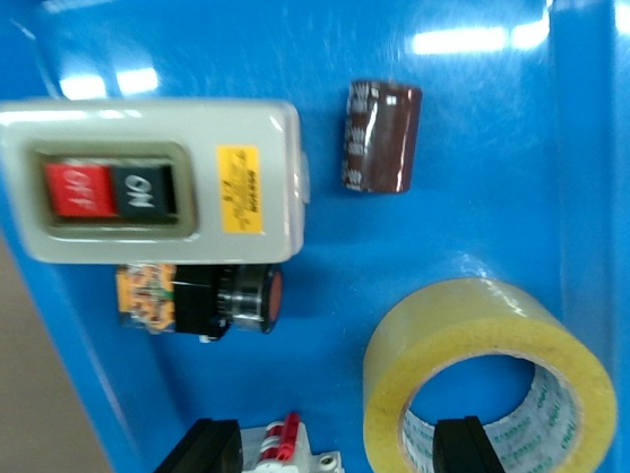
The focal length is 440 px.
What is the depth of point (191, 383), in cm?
23.4
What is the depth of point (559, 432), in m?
0.210
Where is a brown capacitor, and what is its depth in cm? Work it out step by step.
Location: (382, 108)
Opposite edges: (375, 191), (386, 82)
Size in pixels = √((386 − 375)² + (191 − 82)²) = 110 px
Real size ≈ 4.1 cm
Distance = focal length × real size / size in pixels = 440 × 4.1 / 110 = 16.4 cm
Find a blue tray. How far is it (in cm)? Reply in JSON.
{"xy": [526, 198], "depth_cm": 20.7}
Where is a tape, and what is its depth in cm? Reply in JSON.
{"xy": [554, 440], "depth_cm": 21.1}
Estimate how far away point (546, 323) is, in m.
0.180
